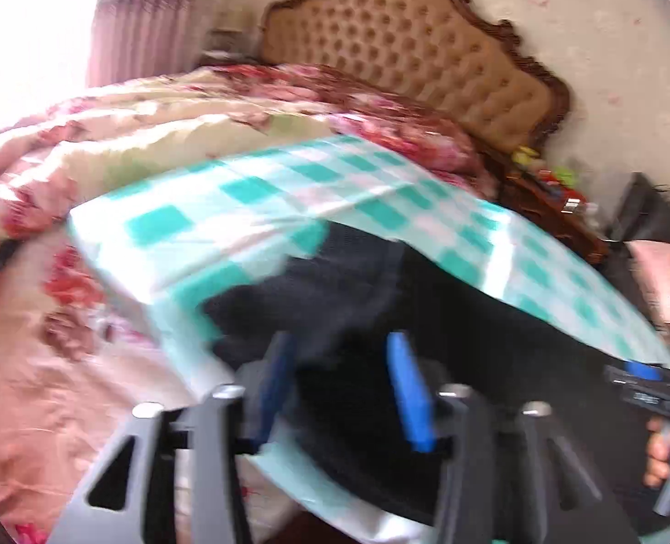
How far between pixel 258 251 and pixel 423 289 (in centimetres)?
13.5

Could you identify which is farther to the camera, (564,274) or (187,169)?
(564,274)

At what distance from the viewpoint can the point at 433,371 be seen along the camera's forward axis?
84 mm

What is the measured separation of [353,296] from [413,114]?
1.198 meters

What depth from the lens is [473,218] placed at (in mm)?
464

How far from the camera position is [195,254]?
205mm

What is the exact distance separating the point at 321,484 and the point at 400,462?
4.5 cm

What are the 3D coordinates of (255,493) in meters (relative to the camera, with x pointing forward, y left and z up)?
(0.207, 0.081, -0.221)

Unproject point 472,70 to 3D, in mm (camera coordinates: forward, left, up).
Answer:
(1050, -707, 1048)

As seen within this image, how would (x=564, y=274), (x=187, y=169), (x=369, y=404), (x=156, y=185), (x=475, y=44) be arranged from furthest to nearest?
(x=475, y=44) > (x=564, y=274) > (x=187, y=169) > (x=156, y=185) > (x=369, y=404)

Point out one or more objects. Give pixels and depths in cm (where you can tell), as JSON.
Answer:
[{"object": "floral quilt", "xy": [70, 150]}, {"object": "pants", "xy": [504, 334], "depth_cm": 22.1}]

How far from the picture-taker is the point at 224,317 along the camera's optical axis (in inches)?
5.87

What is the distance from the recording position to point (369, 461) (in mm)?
123

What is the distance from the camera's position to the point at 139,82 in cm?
77.0

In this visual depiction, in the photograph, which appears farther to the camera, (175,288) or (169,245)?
(169,245)

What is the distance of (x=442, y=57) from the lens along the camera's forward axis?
3.620 feet

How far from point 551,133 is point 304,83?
50.28 inches

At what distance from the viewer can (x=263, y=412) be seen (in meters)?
0.071
